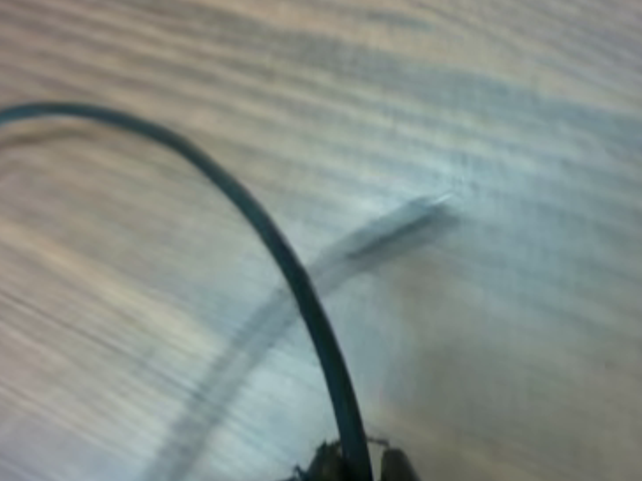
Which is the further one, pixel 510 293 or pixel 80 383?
pixel 80 383

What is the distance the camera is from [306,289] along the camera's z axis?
18.8cm

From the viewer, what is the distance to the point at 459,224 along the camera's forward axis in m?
0.183

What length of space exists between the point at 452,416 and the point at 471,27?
12.7cm

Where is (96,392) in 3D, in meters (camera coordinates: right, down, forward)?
(-0.076, 0.052, 0.199)

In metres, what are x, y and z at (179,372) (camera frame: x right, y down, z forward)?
(-0.047, 0.044, 0.195)

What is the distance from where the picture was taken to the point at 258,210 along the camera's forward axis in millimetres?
194

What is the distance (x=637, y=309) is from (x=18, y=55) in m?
0.226

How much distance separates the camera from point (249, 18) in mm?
199

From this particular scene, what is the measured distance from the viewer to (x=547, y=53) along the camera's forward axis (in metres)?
0.182

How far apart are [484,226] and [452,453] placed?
7.4 cm

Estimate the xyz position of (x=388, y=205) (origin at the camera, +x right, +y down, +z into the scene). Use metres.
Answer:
(0.023, -0.011, 0.187)

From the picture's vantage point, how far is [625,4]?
0.179 metres

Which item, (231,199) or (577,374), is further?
(231,199)

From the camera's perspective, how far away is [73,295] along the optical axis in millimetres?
203

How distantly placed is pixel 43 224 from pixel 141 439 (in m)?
0.081

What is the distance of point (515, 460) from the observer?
17.4 centimetres

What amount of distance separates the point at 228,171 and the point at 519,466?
135 millimetres

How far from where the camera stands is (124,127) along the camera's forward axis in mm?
204
